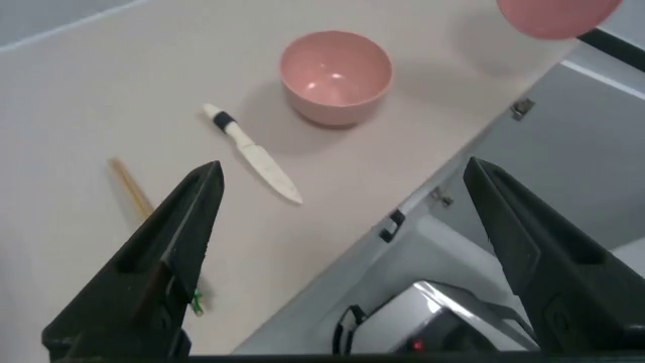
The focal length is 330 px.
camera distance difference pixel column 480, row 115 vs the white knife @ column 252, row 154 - 7 cm
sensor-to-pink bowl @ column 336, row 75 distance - 49 cm
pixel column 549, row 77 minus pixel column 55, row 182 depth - 22 cm
